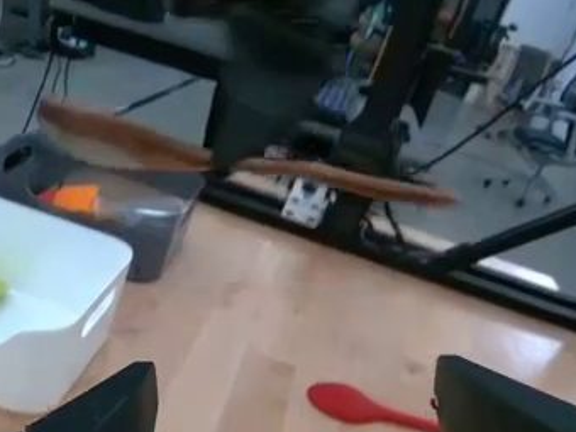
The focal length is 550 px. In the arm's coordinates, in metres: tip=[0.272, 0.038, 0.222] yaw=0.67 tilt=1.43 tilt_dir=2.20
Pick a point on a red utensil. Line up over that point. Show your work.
Red utensil: pixel (341, 402)
Going straight down, the gripper lands: below the picture
Offset right in the picture: about 0.134 m
Offset up in the picture: about 0.275 m
Picture right, in the arm's axes = (cos(yaw), sin(yaw)) = (cos(0.67), sin(0.67)) = (0.784, 0.621)
Picture up, in the arm's axes = (-sin(yaw), cos(yaw)) = (-0.621, 0.784)
Move = offset right * picture right + offset up * picture up = 0.134 * (0.784, 0.621) + 0.275 * (-0.621, 0.784) = (-0.066, 0.299) m
Target = tip + move = (0.272, 0.038) + (-0.066, 0.299) = (0.206, 0.337) m
Length of the move = sqrt((-0.066)^2 + 0.299^2) = 0.306 m
Already lined up (within 0.02 m)? 0.306 >= 0.02, so no
